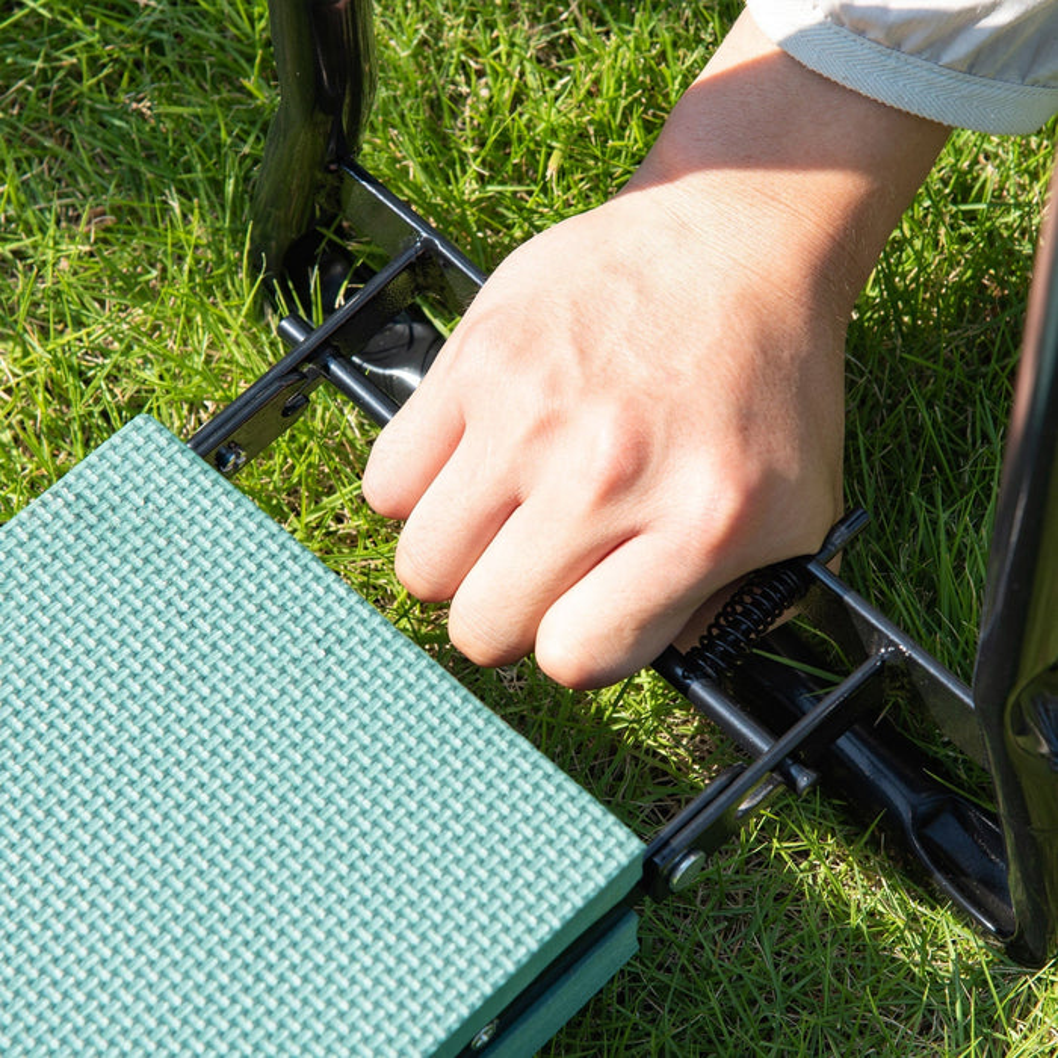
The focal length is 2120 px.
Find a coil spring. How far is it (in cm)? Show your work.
Location: (747, 618)
Edge pixels: (689, 677), (803, 559)
Span in pixels = sqrt((803 - 689)**2 + (677 - 559)**2) = 164 px
True span ~ 5.0 cm
Distance from the camera = focal length * true span / span in pixels = 2120 * 5.0 / 164 = 64.6 cm
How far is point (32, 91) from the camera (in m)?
0.906
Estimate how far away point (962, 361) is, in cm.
83.8
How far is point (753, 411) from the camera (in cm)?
65.1
